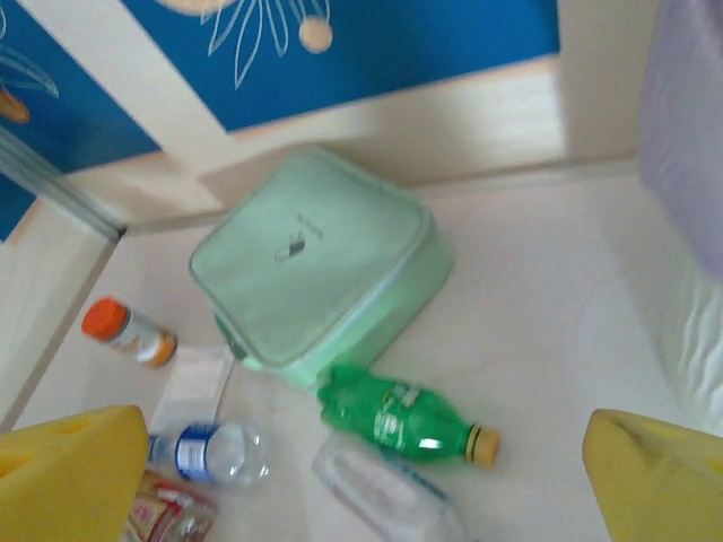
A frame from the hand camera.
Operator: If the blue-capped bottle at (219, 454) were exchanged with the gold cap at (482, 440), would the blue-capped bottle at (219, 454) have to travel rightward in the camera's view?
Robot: yes
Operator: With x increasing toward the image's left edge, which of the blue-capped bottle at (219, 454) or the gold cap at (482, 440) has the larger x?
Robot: the blue-capped bottle
